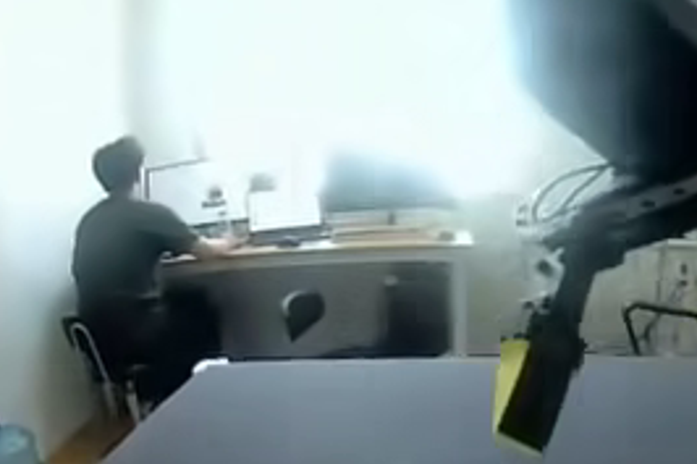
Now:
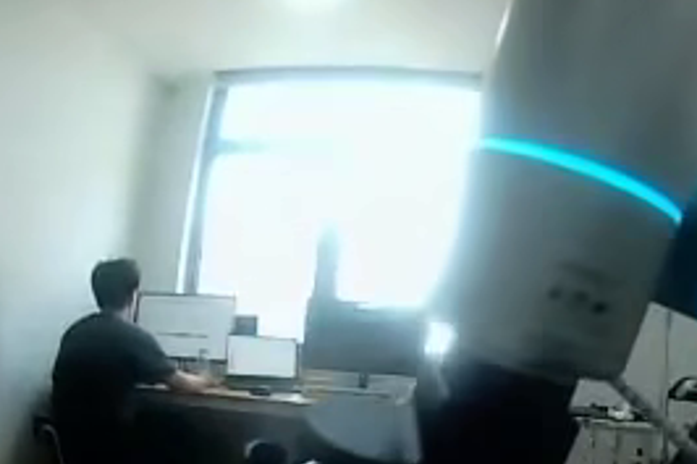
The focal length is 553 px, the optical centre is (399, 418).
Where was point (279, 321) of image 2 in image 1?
[297, 175]
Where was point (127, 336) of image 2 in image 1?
[142, 215]
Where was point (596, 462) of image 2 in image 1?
[639, 281]
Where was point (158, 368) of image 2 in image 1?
[180, 239]
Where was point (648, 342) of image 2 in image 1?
hidden
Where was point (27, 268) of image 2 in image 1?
[25, 176]
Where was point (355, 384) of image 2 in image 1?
[383, 221]
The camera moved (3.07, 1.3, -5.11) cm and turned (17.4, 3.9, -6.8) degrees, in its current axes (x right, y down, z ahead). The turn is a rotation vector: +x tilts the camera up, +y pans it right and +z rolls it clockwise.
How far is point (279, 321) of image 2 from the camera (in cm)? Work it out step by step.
Match in image 1: (297, 175)
Lens distortion: too large to triangulate
Depth by eye ≈ 271.4 cm
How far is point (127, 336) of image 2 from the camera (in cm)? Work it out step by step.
Match in image 1: (142, 215)
Lens distortion: too large to triangulate
Depth by eye ≈ 183.3 cm
